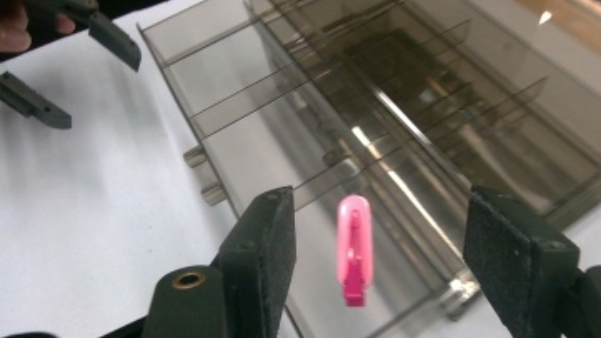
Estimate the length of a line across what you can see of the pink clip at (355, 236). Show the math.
Actual span ≈ 5.1 cm
Opposite edges: (355, 195), (355, 305)
Apparent span = 305 − 195 = 110 px
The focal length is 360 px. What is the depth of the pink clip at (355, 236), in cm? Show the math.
Depth = focal length × actual span / apparent span = 360 × 5.1 / 110 = 16.7 cm
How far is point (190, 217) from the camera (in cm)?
26.0
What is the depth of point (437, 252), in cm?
23.0
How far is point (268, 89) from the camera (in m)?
0.207
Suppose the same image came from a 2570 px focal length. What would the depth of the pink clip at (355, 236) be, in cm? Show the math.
Depth = focal length × actual span / apparent span = 2570 × 5.1 / 110 = 119.2 cm
